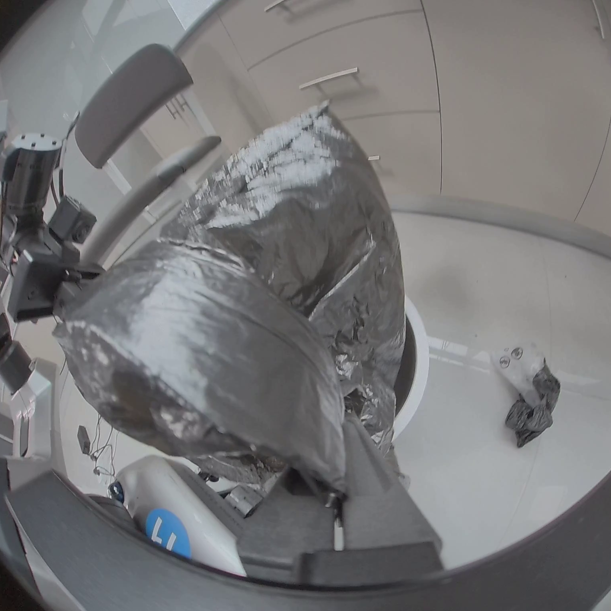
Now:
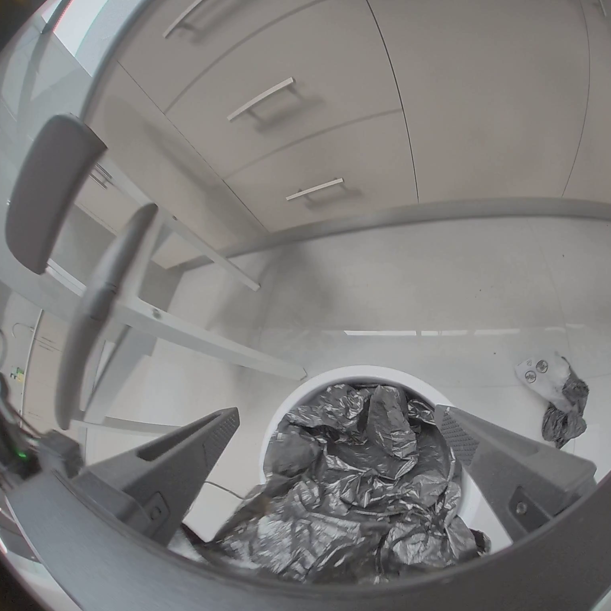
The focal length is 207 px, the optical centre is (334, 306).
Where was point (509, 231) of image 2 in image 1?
[518, 243]
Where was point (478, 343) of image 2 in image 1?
[463, 323]
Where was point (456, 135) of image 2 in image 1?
[481, 141]
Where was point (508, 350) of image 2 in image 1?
[489, 338]
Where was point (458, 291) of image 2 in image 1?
[456, 278]
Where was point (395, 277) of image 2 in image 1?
[404, 254]
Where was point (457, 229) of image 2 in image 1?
[471, 230]
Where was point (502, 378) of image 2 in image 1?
[477, 360]
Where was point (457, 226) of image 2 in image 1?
[472, 227]
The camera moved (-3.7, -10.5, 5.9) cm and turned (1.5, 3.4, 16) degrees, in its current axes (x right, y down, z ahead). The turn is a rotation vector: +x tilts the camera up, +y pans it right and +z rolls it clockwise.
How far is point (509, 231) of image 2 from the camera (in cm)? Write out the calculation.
In image 1: (518, 243)
Lens distortion: too large to triangulate
Depth by eye ~ 43.9 cm
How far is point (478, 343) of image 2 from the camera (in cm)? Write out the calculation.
In image 1: (463, 323)
Lens distortion: too large to triangulate
Depth by eye ~ 37.8 cm
